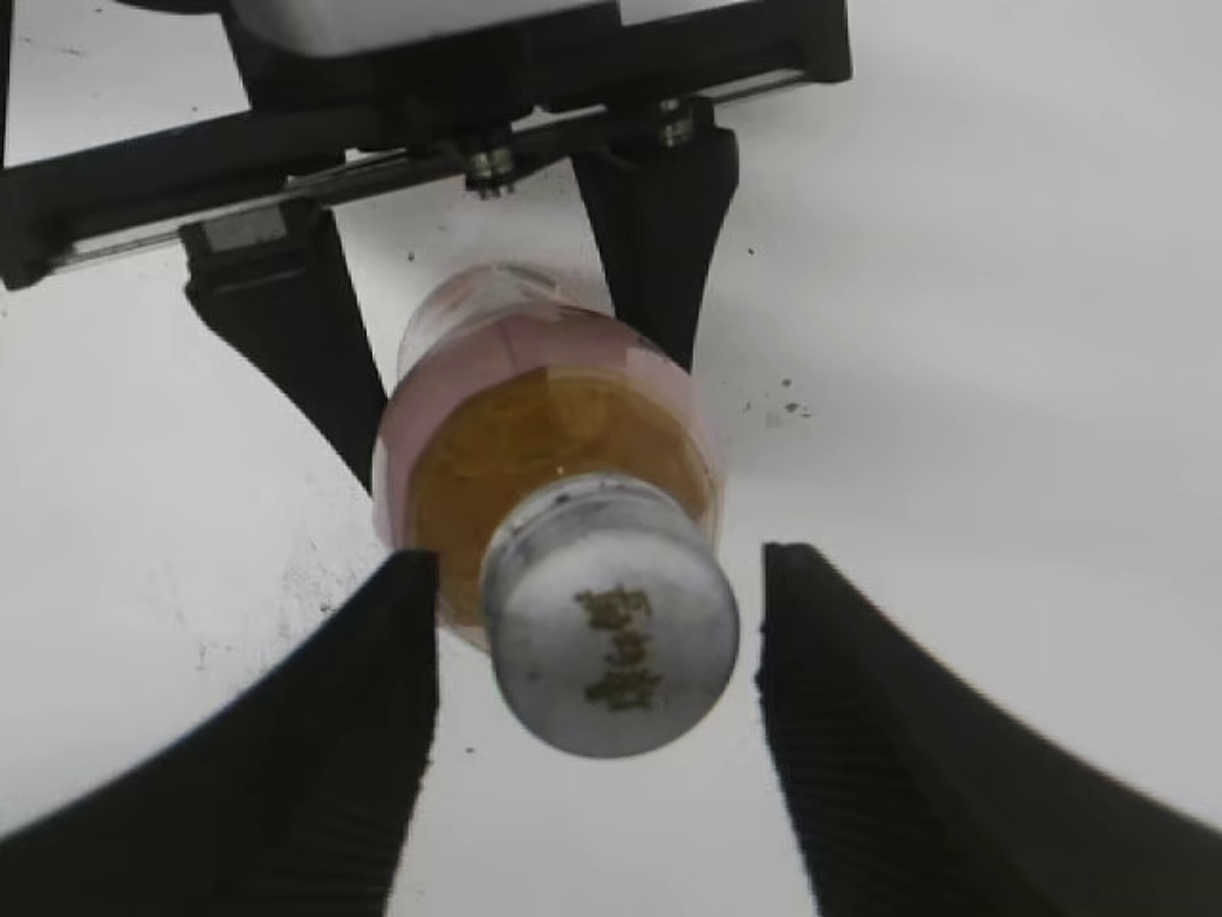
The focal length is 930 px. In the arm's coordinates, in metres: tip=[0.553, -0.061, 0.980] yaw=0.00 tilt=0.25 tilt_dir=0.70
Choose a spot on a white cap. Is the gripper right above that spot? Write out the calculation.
White cap: at (611, 618)
Going straight down, the gripper lands at: (607, 619)
Offset right in the image ≈ -0.002 m
Offset up in the image ≈ 0.007 m
Image right, in the arm's axes = (cos(yaw), sin(yaw)) = (cos(0.00), sin(0.00)) = (1.000, 0.000)
Image up, in the arm's axes = (-sin(yaw), cos(yaw)) = (0.000, 1.000)
Move = offset right × image right + offset up × image up = -0.002 × (1.000, 0.000) + 0.007 × (0.000, 1.000) = (-0.002, 0.007) m
Goal = tip + move = (0.553, -0.061) + (-0.002, 0.007) = (0.551, -0.054) m
Length of the move = √((-0.002)² + 0.007²) = 0.007 m
Lined up (within 0.02 m)? 0.007 < 0.02, so yes
